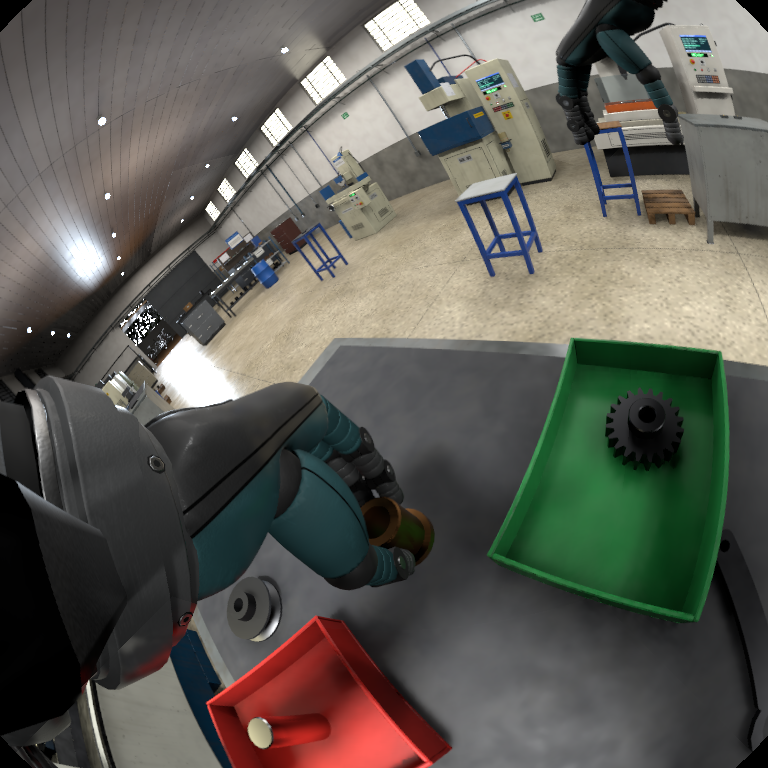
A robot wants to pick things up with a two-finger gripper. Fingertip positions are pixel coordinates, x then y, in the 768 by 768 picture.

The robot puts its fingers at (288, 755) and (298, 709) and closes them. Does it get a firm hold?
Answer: Yes

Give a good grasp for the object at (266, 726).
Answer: [[281, 705], [296, 756]]

